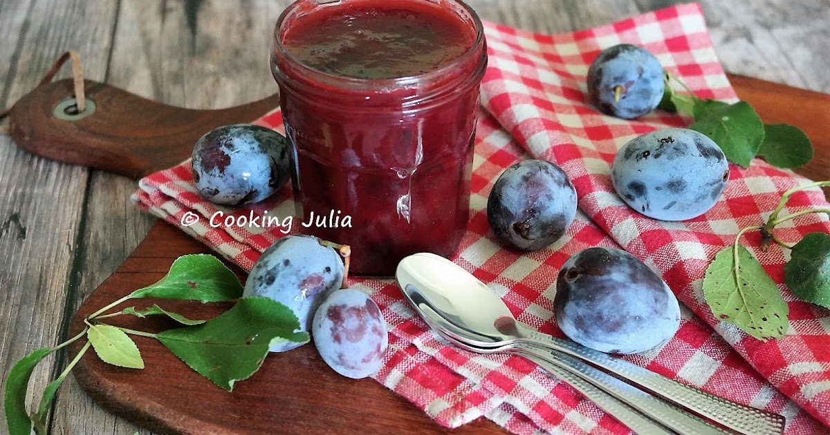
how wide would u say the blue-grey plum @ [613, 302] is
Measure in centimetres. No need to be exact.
3 centimetres
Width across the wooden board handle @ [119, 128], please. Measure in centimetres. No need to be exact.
4 centimetres
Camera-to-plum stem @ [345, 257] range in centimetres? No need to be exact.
39 centimetres
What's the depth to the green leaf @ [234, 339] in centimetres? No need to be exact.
37 centimetres
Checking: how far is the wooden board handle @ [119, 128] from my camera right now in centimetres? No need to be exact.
51 centimetres
